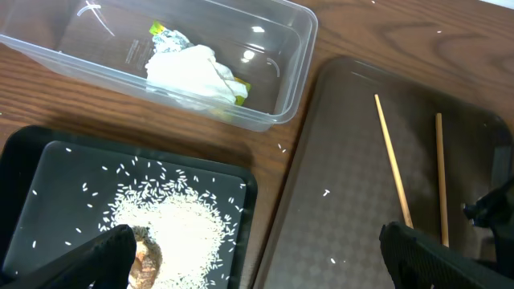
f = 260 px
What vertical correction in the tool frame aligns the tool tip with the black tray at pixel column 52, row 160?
Down by 8.1 centimetres.
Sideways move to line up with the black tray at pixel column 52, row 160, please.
Left by 24.8 centimetres.
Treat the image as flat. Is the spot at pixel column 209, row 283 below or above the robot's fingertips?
Below.
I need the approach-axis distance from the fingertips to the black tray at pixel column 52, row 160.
About 19.9 centimetres.
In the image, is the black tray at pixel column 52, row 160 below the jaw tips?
No.
